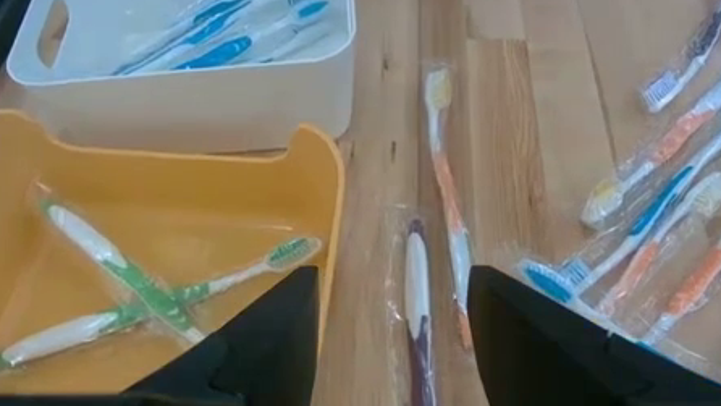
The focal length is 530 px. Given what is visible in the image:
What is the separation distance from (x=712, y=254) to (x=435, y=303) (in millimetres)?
153

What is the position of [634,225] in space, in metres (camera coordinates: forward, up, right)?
(0.293, -0.013, 0.153)

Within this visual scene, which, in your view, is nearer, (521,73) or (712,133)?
(712,133)

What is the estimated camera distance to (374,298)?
11.35 inches

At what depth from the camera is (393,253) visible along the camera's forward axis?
30.2 centimetres

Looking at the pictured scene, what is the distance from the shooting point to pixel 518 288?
94mm

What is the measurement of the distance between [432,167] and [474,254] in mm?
65

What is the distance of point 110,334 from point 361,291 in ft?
0.443

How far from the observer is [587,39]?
1.256 feet

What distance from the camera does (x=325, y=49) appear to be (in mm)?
367

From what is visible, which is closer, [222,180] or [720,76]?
[222,180]

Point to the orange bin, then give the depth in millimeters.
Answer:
(238, 209), 301 millimeters

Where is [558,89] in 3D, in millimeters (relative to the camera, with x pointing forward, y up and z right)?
(359, 78, 136)

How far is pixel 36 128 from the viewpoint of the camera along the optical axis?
275 mm

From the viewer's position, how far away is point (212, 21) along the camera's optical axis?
35.2cm

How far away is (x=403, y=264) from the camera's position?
298 mm

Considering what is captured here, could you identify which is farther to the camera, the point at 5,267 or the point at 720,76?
the point at 720,76

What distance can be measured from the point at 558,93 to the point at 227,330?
0.336 m

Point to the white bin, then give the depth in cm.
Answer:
[183, 80], 27.2 cm
